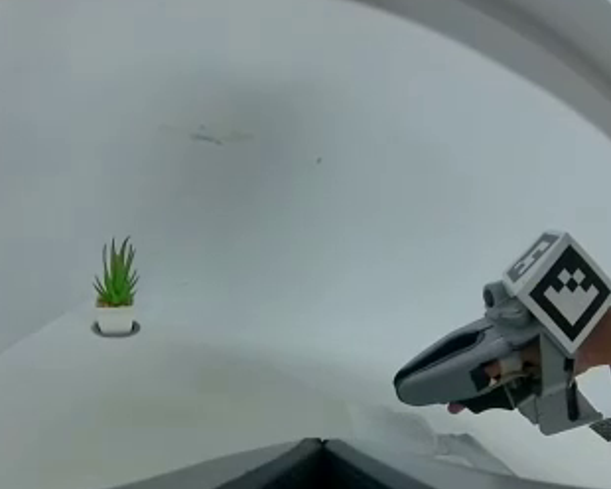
[request] Tell me the distance between the camera and the point at [269, 22].
[reply] 17.6 in
[request] Would the point at [50, 348] be more than 7 in from the camera in this shot?
[reply] yep
[request] From this vantage point, how far off is the point at [401, 373]?
[reply] 10.1 in
[request] Could you estimate how far the point at [513, 292] is from the camera?
[reply] 7.7 in
[request] What's the distance to the point at [592, 353] from the camera position?
[reply] 7.0 in
